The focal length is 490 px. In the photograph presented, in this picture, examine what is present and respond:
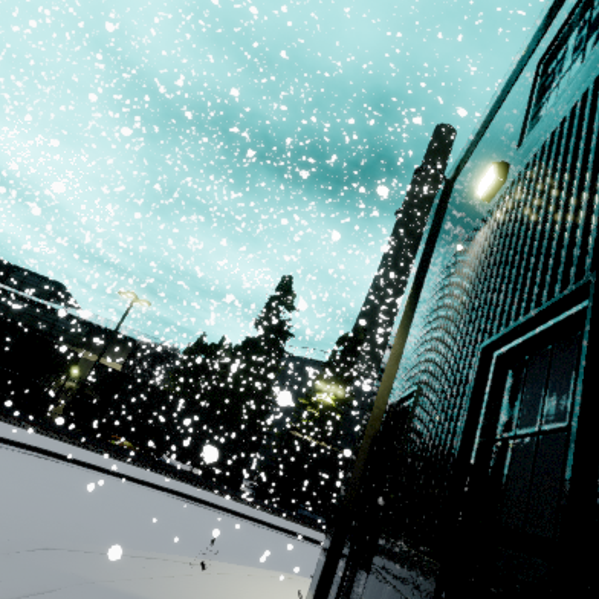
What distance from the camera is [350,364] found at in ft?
143

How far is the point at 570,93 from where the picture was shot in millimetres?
3821

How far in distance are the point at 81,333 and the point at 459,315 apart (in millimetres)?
42655

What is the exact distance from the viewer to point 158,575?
8180 millimetres

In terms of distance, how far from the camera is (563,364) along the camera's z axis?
9.17 feet

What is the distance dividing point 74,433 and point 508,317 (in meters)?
31.0

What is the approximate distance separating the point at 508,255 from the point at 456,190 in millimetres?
4769

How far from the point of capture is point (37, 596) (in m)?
5.77

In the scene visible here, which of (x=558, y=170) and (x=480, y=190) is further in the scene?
(x=480, y=190)

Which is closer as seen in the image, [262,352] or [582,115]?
[582,115]

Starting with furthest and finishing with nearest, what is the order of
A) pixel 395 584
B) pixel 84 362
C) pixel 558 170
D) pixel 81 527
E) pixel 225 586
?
pixel 84 362 → pixel 81 527 → pixel 225 586 → pixel 395 584 → pixel 558 170

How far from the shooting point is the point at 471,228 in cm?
597

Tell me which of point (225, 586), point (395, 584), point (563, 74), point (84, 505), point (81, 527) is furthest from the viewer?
point (84, 505)

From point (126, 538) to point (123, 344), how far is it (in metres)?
33.1

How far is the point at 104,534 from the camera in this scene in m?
11.1

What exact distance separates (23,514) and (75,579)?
444 cm

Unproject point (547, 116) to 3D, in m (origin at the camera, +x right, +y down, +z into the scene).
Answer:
(2.39, -1.76, 4.27)

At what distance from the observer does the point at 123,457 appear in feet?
96.8

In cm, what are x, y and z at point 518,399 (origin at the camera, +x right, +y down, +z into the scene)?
(151, 67, 326)

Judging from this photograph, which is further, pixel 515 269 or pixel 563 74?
pixel 563 74

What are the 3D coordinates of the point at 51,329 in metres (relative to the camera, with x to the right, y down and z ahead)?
(-19.80, 2.06, 43.15)

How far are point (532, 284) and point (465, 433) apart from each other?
1.19 meters

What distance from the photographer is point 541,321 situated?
118 inches
